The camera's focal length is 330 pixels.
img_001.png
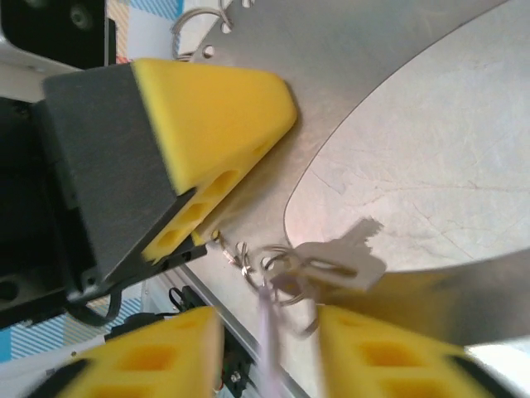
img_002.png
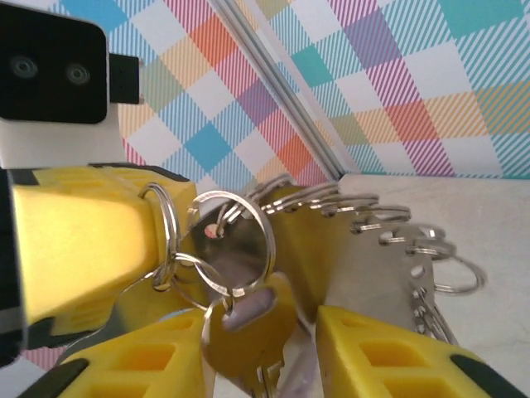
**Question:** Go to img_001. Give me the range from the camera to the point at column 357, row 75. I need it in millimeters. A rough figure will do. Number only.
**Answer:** 82

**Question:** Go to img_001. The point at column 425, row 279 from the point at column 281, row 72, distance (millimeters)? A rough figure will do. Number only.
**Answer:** 212

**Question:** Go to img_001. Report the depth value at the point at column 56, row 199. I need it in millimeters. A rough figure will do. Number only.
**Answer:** 97

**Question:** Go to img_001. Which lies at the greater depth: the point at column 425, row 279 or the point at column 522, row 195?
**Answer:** point at column 425, row 279

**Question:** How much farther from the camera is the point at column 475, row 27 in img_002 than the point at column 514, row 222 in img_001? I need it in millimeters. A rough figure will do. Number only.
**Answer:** 242

